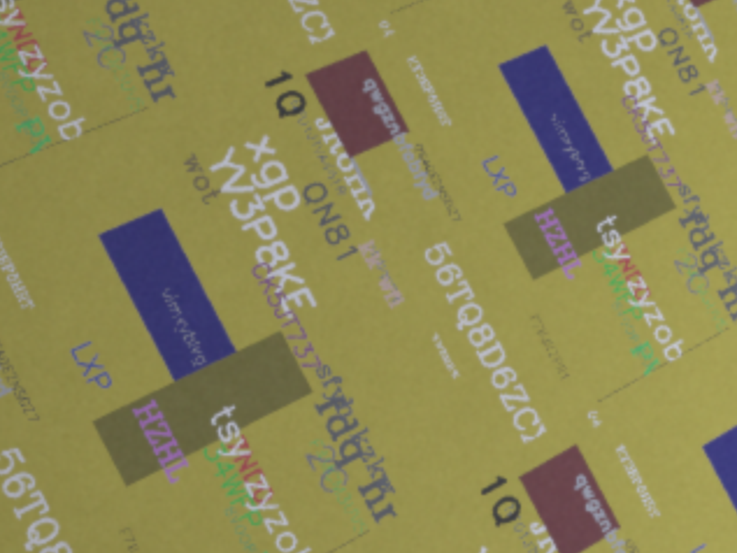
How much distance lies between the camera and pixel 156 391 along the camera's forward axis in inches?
16.72

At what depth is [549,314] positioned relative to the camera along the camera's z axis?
1.536ft

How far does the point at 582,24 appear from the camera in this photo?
1.651ft

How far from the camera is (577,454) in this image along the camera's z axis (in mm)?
457

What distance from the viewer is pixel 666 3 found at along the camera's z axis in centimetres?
51.6

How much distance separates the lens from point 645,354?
474mm
